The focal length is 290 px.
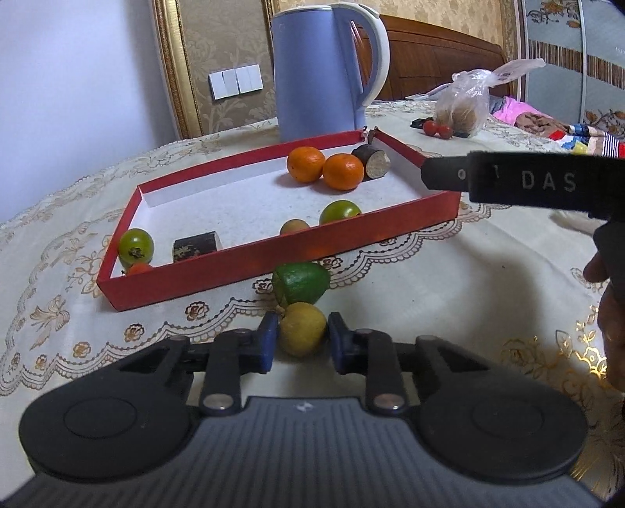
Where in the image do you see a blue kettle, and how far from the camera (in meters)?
[320, 70], 0.365 meters

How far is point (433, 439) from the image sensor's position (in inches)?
1.81

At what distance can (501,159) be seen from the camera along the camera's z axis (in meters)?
0.09

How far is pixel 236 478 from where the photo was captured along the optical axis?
39mm

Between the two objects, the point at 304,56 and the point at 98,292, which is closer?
the point at 98,292

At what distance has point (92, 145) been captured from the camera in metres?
0.71

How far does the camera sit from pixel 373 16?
0.993 ft

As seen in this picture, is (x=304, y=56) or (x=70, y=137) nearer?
(x=304, y=56)

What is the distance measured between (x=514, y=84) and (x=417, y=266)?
109.73 inches

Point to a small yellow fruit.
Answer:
(302, 330)

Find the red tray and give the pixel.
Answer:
(273,262)

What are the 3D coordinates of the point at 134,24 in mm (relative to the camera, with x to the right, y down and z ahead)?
(-532, -700, 591)

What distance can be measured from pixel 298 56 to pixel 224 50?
1.839ft

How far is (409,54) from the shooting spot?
105.8cm

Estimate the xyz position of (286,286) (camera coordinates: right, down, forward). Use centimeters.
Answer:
(-1.0, 2.3, 17.0)

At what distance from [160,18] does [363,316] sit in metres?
0.92

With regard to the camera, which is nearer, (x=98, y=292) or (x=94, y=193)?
(x=98, y=292)

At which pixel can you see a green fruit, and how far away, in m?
(302, 283), 0.173 m

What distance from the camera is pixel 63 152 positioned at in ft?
2.15

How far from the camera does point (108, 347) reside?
16.9 cm

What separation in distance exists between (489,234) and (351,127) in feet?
0.93
